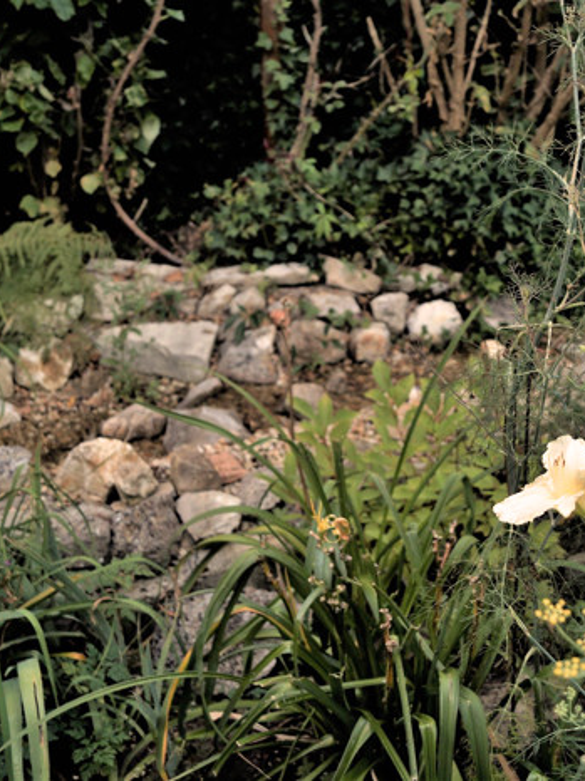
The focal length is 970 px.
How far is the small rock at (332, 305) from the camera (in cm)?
389.6
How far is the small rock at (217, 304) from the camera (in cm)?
387.7
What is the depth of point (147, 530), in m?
2.78
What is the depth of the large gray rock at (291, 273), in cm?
398.6
